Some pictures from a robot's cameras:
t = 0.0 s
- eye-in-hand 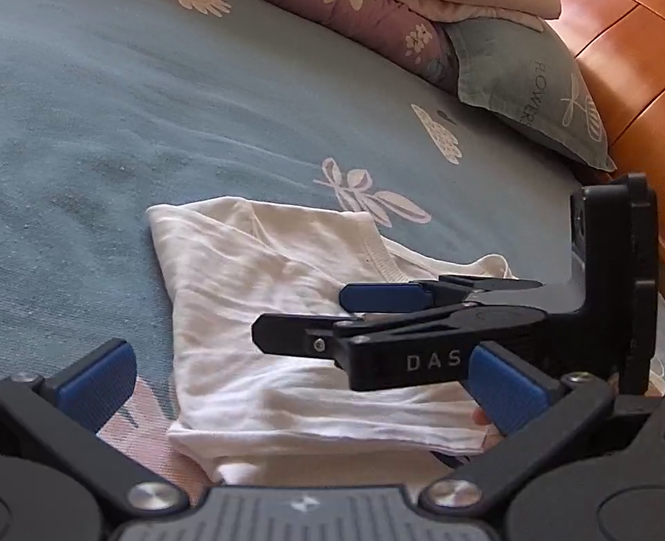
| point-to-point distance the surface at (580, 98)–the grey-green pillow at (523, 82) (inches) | 7.1 |
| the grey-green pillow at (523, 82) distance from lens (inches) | 32.7 |
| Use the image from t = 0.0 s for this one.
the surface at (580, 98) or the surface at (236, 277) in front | surface at (236, 277) |
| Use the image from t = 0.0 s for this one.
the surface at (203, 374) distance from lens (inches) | 8.8 |
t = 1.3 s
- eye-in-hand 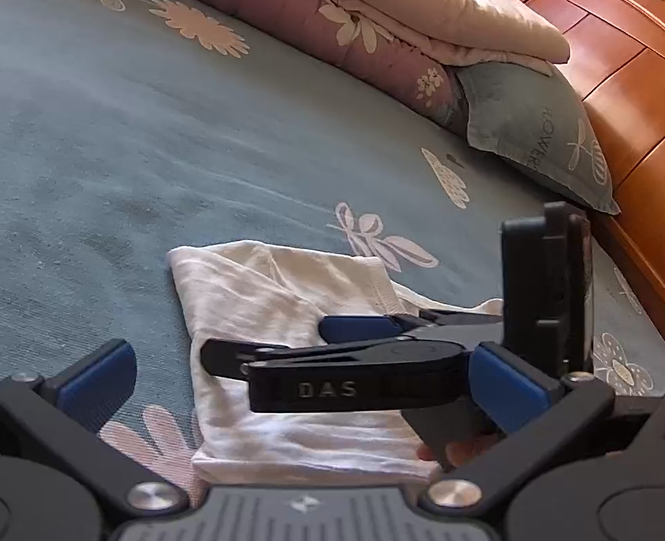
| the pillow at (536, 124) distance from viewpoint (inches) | 34.2 |
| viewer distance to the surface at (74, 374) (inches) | 4.2 |
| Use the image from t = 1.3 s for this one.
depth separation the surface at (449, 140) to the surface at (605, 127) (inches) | 8.3 |
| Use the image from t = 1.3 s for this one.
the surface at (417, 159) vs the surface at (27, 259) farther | surface at (417, 159) |
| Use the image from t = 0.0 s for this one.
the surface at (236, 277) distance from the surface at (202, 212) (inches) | 2.0 |
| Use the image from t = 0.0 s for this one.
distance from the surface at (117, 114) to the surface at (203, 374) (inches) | 8.2 |
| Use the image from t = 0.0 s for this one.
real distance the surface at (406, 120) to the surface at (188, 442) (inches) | 21.4 |
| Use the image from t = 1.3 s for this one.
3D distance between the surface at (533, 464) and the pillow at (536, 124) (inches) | 36.3 |
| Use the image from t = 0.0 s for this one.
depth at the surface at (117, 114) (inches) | 12.8 |
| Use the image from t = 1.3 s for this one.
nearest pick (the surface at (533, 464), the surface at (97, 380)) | surface at (533, 464) |
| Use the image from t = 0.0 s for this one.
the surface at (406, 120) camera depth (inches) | 25.3 |
